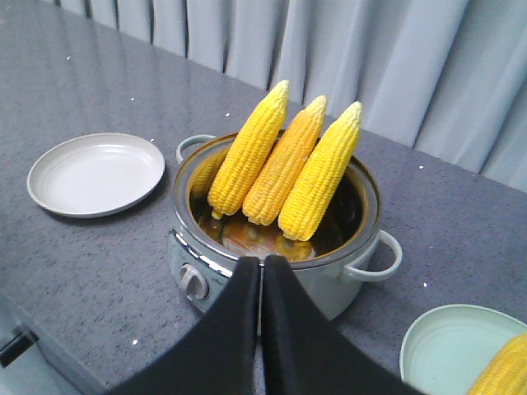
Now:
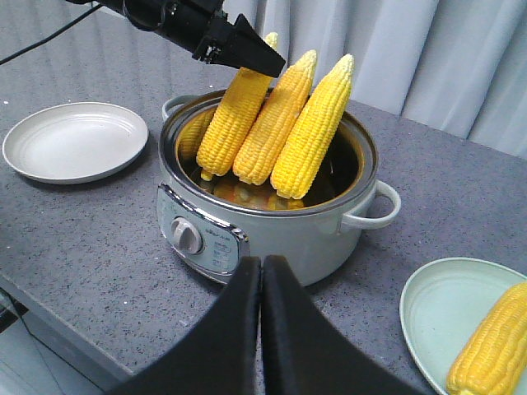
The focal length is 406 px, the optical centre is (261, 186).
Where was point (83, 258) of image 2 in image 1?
[97, 295]
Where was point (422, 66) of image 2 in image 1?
[434, 100]
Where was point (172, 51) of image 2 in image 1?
[192, 76]
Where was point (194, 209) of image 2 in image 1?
[201, 257]
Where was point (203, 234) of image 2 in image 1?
[209, 282]
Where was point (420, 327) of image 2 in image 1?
[420, 376]
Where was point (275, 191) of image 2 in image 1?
[282, 232]
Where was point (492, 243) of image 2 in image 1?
[498, 288]
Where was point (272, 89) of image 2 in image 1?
[282, 131]
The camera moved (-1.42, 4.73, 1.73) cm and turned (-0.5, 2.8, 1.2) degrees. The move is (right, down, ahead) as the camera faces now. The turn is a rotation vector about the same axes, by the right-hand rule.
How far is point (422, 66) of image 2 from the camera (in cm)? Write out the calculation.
In image 1: (434, 100)
Lens distortion: small
Corrected for the turn = (434, 100) rotated by (0.5, -2.8, -1.2) degrees = (409, 95)
Shift in y = 95 − 66 = 29 px
Pixels from centre = 95 − 186 = -91 px
Depth = (focal length × move down − pixels from centre × move ahead) / shift = (406 × 4.73 − (-91) × 1.73) / 29 = (1920.38 − (-157.43)) / 29 = 2077.81 / 29 = 71.6 cm
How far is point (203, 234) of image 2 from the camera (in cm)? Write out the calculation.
In image 1: (209, 282)
Lens distortion: small
Corrected for the turn = (209, 282) rotated by (0.5, -2.8, -1.2) degrees = (191, 280)
Shift in y = 280 − 234 = 46 px
Pixels from centre = 280 − 186 = 94 px
Depth = (focal length × move down − pixels from centre × move ahead) / shift = (406 × 4.73 − 94 × 1.73) / 46 = (1920.38 − 162.62) / 46 = 1757.76 / 46 = 38.2 cm
